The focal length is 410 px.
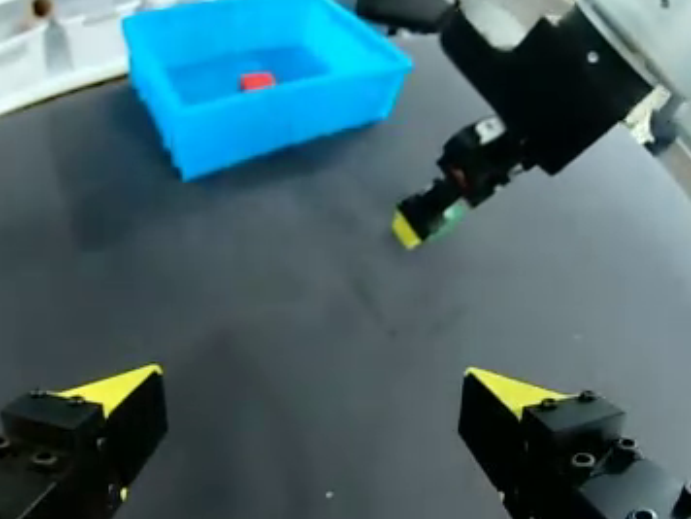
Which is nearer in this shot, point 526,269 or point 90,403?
point 90,403

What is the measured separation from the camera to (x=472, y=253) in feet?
1.100

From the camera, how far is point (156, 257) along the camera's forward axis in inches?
10.08

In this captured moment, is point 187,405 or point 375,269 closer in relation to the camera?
point 187,405

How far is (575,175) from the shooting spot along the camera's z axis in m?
0.460

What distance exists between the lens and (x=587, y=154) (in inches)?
19.91

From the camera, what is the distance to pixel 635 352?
329 millimetres

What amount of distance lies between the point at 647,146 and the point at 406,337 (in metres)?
2.205

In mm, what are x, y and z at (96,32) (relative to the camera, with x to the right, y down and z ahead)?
(-824, -746, 1022)

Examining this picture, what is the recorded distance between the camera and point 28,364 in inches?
7.46

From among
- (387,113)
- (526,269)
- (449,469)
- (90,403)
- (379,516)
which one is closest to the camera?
(90,403)

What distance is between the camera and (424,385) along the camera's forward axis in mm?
261

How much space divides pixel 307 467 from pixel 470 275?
0.194 m

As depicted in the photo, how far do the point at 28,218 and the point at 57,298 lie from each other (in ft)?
0.251

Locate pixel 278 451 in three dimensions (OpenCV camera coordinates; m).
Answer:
(-0.036, 0.110, 0.213)

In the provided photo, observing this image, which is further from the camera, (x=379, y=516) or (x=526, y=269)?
(x=526, y=269)

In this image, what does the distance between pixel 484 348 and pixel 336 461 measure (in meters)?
0.137

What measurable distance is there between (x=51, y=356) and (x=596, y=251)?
0.498 meters

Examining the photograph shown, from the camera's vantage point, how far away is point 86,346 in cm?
21.0

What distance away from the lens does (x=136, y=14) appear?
288 mm

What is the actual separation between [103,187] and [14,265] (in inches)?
3.69

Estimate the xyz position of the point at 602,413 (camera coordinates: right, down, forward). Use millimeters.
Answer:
(56, 34, 72)

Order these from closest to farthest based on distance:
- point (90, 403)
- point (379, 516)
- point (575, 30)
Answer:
point (90, 403) < point (575, 30) < point (379, 516)
